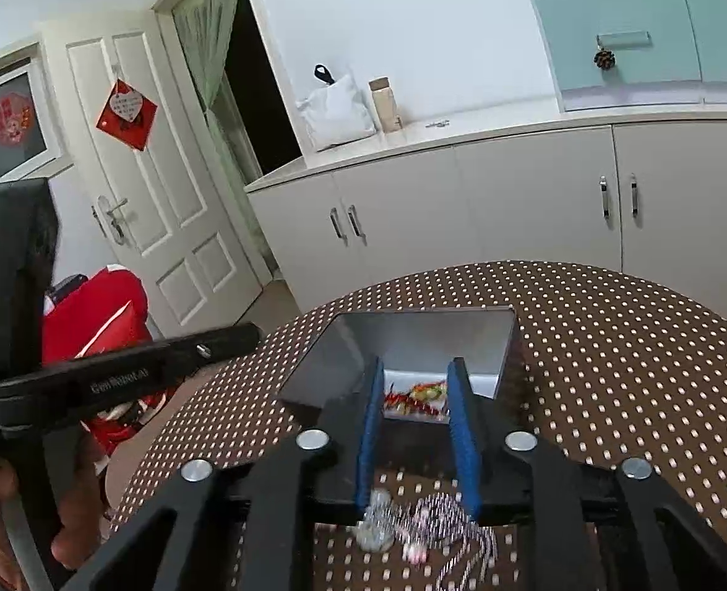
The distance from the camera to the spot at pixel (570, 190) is 746 millimeters.
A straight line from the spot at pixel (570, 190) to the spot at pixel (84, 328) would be 1266 millimeters long.
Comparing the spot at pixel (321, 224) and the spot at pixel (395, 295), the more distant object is the spot at pixel (321, 224).
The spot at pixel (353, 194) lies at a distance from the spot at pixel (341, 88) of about 530 millimeters.
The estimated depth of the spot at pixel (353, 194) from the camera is 1058 millimeters.
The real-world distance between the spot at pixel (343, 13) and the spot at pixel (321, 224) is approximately 830 millimeters.
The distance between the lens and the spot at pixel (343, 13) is 1164 millimeters.
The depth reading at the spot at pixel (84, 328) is 836 millimeters.
